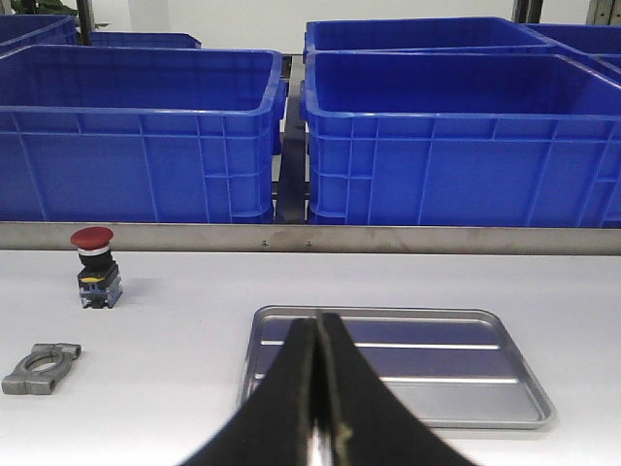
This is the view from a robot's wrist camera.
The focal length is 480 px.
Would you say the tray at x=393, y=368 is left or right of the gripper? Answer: right
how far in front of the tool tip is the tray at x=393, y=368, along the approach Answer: 0.239 m
